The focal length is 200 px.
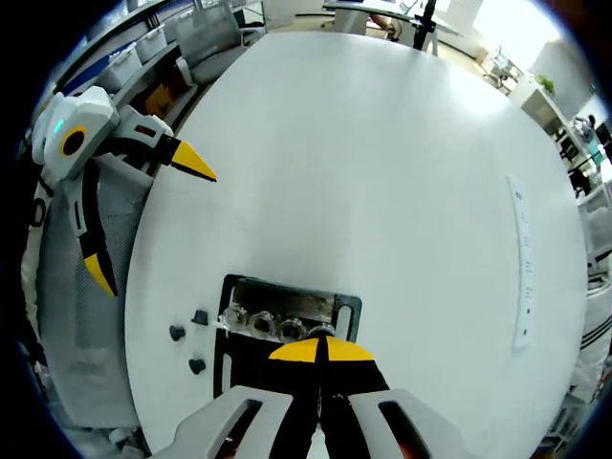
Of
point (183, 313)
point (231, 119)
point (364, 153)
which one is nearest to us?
point (183, 313)

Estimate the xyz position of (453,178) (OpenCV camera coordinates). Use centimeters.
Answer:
(19.3, -9.0, 22.5)

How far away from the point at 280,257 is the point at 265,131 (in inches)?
6.96

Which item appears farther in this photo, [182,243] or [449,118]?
[449,118]

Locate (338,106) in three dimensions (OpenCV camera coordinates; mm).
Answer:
(34, -205, 255)

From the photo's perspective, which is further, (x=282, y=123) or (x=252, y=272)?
(x=282, y=123)

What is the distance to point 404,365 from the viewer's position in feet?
0.571

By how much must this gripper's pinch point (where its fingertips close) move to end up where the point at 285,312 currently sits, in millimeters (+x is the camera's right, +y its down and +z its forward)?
(-27, -8, 22)

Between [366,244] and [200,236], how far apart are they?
0.618 ft

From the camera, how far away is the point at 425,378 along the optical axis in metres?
0.168

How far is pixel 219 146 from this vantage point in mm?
241

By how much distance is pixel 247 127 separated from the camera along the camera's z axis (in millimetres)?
247

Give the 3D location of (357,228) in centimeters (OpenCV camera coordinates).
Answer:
(4.4, -1.5, 21.0)

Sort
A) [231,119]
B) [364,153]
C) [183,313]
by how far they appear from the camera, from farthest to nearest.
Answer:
[231,119] > [364,153] > [183,313]

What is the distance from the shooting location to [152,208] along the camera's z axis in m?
0.221

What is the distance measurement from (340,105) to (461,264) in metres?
0.278

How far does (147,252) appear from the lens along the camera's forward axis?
20.7 centimetres

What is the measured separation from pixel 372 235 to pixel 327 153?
0.377ft

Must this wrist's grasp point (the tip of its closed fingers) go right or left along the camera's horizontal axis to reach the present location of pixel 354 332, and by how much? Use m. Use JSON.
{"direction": "right", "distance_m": 0.033}

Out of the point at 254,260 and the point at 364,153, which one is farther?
the point at 364,153

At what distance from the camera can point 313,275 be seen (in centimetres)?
19.9

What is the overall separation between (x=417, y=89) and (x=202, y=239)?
1.476ft

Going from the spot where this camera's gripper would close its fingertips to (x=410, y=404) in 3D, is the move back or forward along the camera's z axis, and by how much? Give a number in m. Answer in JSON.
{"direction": "back", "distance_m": 0.080}

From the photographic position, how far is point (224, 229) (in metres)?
0.212

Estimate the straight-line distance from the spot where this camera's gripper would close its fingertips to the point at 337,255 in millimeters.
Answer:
94

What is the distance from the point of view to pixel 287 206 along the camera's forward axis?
0.217 meters

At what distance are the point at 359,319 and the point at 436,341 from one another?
3.98 inches
